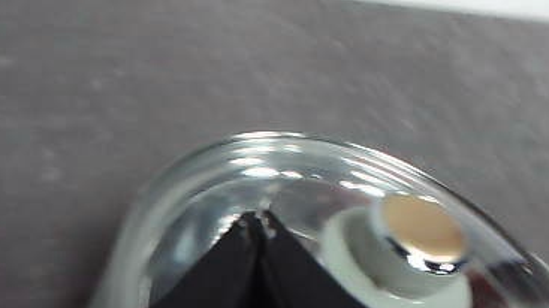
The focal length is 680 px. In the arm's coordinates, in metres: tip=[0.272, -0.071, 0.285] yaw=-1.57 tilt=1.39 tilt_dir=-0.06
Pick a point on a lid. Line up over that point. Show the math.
Lid: pixel (261, 187)
Spot straight below the gripper: below the picture
Error right in the picture ≈ 0.047 m
Error up in the picture ≈ 0.193 m
Picture right, in the arm's axes = (cos(yaw), sin(yaw)) = (cos(-1.57), sin(-1.57)) = (0.001, -1.000)
Picture up, in the arm's axes = (-sin(yaw), cos(yaw)) = (1.000, 0.001)
Move = error right × picture right + error up × picture up = 0.047 × (0.001, -1.000) + 0.193 × (1.000, 0.001) = (0.193, -0.047) m
Target = tip + move = (0.272, -0.071) + (0.193, -0.047) = (0.465, -0.118) m
Distance to move = √(0.193² + (-0.047)²) = 0.199 m
Lined up already (within 0.02 m)? 0.199 ≥ 0.02, so no
